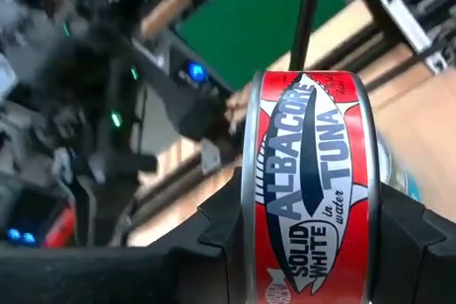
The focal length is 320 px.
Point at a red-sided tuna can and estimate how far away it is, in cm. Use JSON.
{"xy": [311, 194], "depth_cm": 7.7}
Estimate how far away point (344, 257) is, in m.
0.078
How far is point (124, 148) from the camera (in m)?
0.353
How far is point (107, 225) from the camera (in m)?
0.323
